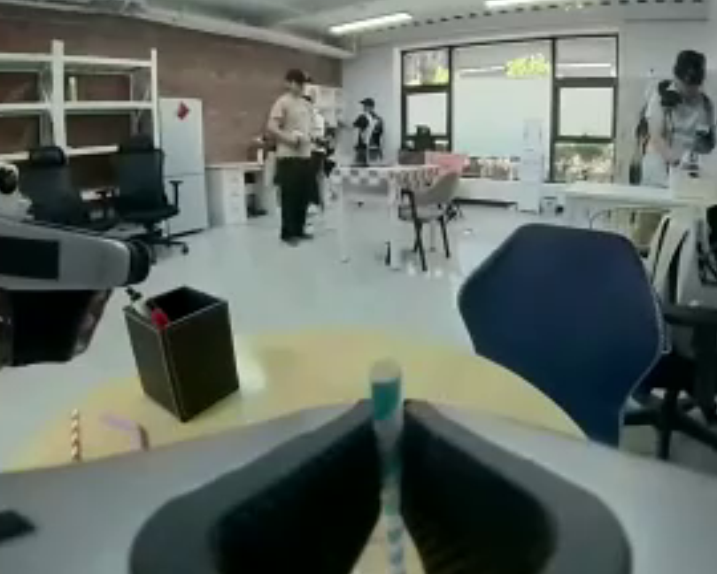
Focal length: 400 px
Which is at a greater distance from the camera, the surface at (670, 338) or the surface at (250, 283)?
surface at (250, 283)
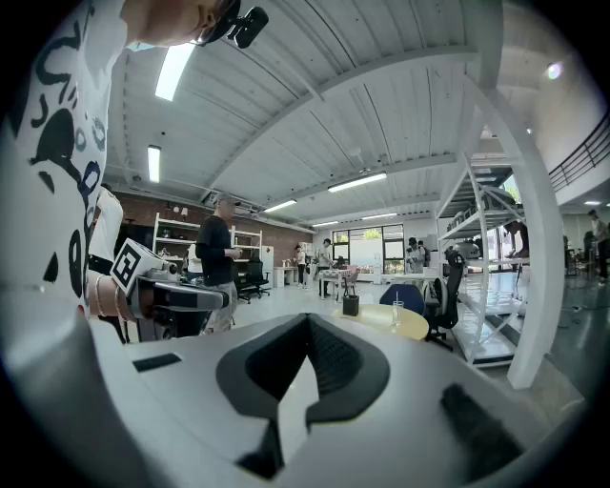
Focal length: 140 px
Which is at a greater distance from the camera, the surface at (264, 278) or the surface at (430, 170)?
surface at (264, 278)
